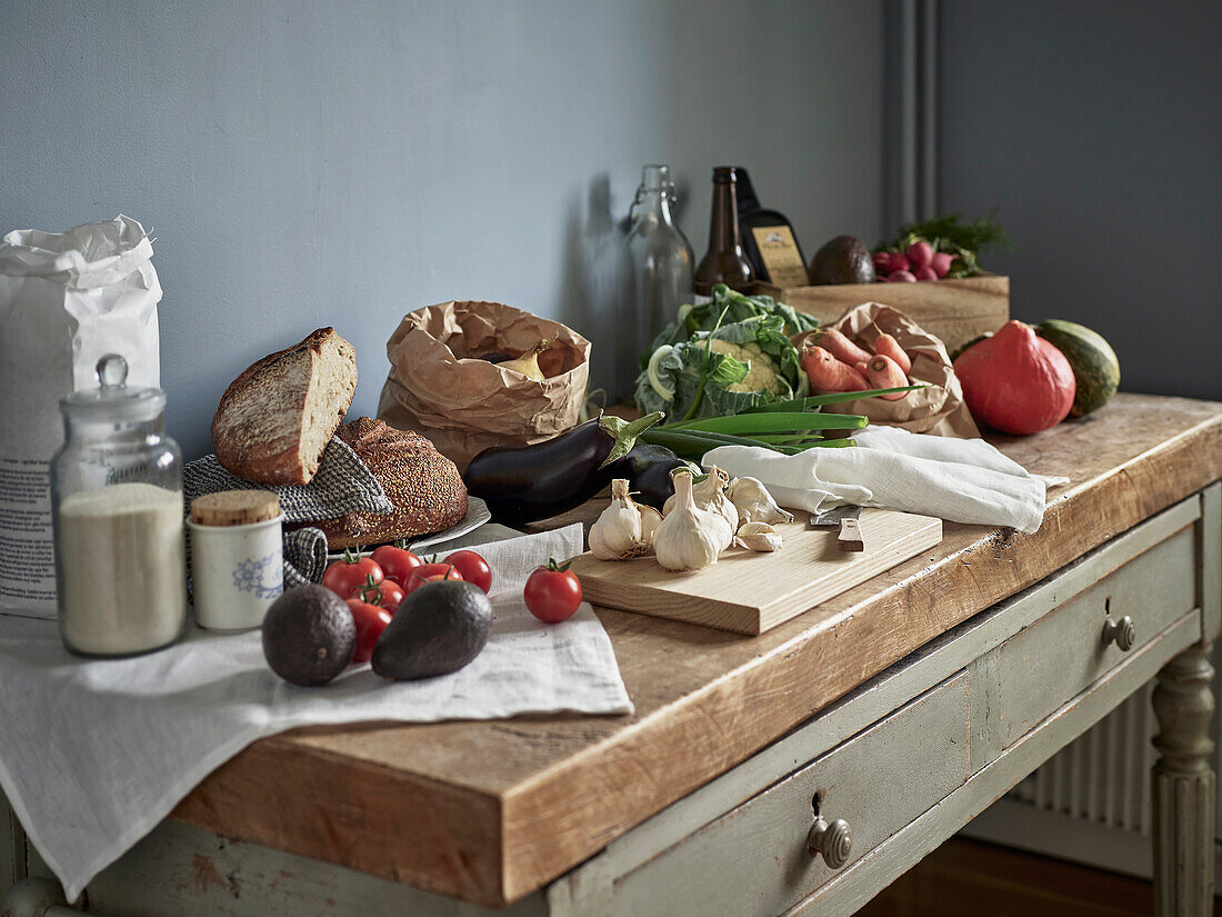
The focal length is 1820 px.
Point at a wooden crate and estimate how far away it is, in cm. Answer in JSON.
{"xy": [915, 301], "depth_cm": 268.6}
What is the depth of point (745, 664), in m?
1.626
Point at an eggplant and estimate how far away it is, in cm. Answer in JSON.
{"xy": [553, 469], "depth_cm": 199.4}
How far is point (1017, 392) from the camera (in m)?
2.442
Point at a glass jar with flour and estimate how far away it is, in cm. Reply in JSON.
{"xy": [118, 520], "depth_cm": 157.3}
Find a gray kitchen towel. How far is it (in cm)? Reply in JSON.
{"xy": [309, 498], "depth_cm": 182.2}
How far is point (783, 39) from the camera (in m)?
3.077
